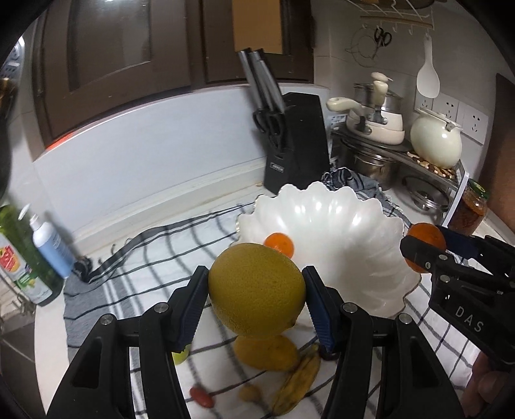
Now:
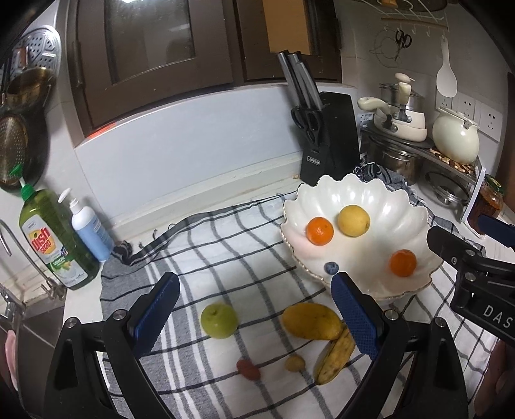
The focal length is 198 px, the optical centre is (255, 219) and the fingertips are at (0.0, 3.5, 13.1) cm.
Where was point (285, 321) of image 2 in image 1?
[238, 349]
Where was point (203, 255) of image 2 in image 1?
[158, 273]
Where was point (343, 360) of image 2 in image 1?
[301, 392]
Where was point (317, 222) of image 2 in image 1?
[275, 239]
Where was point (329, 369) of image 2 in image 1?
[285, 402]
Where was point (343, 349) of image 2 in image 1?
[300, 382]
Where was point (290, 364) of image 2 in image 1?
[244, 394]
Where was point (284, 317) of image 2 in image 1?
[236, 345]
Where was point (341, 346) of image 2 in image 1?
[298, 379]
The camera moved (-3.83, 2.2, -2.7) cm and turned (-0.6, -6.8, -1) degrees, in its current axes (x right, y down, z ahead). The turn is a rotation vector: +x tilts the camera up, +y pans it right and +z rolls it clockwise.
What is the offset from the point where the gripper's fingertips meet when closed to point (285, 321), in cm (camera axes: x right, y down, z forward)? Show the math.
Match in image 1: (238, 349)
Lens distortion: too large to triangulate
Estimated depth ~ 21.8 cm
Right of the camera ~ 3.7 cm
Down from the camera ~ 12.5 cm
Offset = (right, down, depth) - fingertips = (3.7, 12.5, 21.8) - (0.0, 3.5, 13.1) = (3.7, 9.0, 8.7) cm
Between the fingers? no
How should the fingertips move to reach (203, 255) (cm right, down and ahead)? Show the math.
Match in image 1: (158, 273)
Lens distortion: too large to triangulate
Estimated depth ~ 35.1 cm
Right of the camera ~ -9.4 cm
Down from the camera ~ 6.7 cm
Offset = (right, down, depth) - fingertips = (-9.4, 6.7, 35.1) - (0.0, 3.5, 13.1) = (-9.4, 3.2, 22.0) cm
Between the fingers? no
